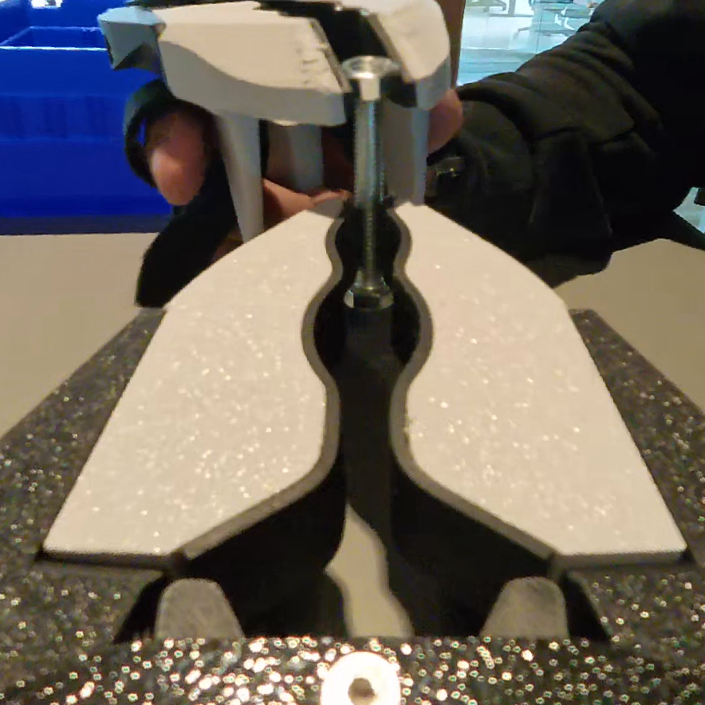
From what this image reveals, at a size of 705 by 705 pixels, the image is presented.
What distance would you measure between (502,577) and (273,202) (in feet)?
0.50

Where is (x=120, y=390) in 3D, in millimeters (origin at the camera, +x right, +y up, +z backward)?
(-30, -4, -84)

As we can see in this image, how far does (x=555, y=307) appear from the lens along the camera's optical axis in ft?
0.32

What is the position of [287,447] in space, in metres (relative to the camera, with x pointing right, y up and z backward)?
(-0.008, -0.010, -0.078)

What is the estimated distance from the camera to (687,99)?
1.105 feet

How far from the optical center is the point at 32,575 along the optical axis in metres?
0.07

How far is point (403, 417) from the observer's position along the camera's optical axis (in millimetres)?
81

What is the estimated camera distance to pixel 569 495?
73 mm

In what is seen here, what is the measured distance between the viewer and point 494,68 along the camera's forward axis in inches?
158.23

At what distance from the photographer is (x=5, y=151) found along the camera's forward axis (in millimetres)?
361

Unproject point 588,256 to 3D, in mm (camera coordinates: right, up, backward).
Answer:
(139, 59, -370)

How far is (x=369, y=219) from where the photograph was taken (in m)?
0.12

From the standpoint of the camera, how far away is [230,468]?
2.97 inches

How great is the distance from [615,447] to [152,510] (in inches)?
2.07
